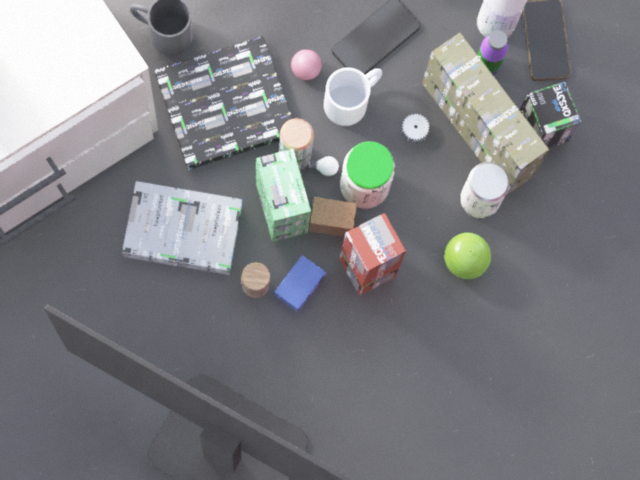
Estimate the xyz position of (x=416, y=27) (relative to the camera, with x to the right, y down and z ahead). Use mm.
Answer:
(163, -358, 3193)

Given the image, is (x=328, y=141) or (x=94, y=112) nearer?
(x=94, y=112)

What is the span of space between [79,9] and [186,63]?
347mm

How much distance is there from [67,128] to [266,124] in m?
0.433

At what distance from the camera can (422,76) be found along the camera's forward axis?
3.183m

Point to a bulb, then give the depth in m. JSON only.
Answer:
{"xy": [325, 166], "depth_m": 3.111}

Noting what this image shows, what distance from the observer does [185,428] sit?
119.24 inches

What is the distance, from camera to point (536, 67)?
3186 millimetres

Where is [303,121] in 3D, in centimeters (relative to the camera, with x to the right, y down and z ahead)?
(-2.6, -18.9, 301.9)

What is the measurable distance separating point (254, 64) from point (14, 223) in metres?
0.475

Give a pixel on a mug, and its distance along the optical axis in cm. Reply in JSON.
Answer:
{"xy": [348, 95], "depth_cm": 316.7}

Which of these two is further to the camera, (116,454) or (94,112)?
(116,454)

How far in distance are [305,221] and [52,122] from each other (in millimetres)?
463

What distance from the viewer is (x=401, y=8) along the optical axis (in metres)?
3.199

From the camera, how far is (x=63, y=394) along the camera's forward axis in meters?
3.043

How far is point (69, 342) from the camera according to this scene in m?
2.806

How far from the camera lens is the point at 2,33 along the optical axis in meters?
2.818

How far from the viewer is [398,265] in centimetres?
301.0
